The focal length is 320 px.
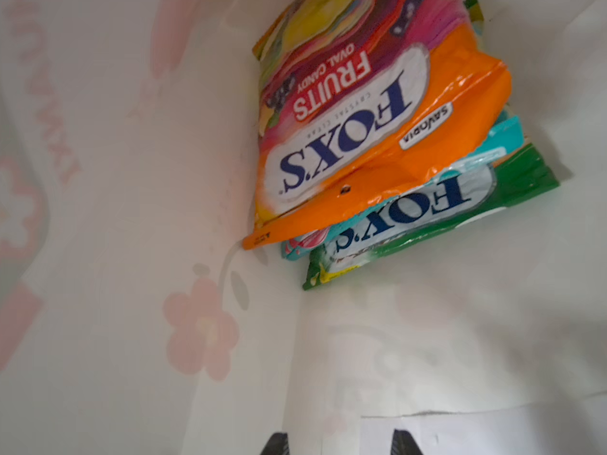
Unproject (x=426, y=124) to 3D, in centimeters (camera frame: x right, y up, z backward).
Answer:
(5.3, 4.0, -13.8)

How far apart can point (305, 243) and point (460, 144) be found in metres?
0.102

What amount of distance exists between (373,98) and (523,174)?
0.079 m

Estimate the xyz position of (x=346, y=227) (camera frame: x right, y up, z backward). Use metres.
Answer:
(0.026, -0.001, -0.190)

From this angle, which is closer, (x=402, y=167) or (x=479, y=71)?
(x=479, y=71)

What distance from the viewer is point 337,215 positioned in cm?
16.0

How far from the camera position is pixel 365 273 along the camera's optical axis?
188 millimetres

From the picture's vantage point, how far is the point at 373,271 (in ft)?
0.611

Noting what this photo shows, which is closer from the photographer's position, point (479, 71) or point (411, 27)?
point (479, 71)

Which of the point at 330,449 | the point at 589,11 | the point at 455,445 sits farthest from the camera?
the point at 589,11

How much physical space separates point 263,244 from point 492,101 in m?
0.131

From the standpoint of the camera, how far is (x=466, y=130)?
12.9 cm

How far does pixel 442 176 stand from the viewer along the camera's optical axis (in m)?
0.142

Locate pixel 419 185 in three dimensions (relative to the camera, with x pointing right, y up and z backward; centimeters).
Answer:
(5.1, 1.6, -13.8)

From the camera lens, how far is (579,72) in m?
0.168

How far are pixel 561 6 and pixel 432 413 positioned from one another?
219 mm

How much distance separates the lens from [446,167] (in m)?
0.138

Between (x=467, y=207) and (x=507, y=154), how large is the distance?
0.094 ft

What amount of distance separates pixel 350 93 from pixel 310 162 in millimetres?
39

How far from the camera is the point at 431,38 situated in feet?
0.470

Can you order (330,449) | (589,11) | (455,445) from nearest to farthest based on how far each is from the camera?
(455,445), (330,449), (589,11)

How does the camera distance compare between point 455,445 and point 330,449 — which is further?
point 330,449

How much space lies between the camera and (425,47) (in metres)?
0.144
